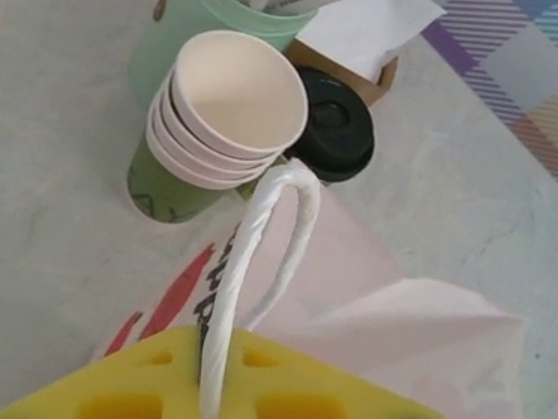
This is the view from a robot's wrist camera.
> Would shifting the black lid at (336, 144) a little to the left in the picture bring it closer to the mint-green cup at (195, 5) there?
Yes.
> Sweeping sideways from the photo's centre, which direction gets you to the mint-green cup at (195, 5) before you hit the edge, right or left?
Left.
> After giving the photo a quarter turn to the right, is the gripper above or below the black lid at (336, 144)?
Above.
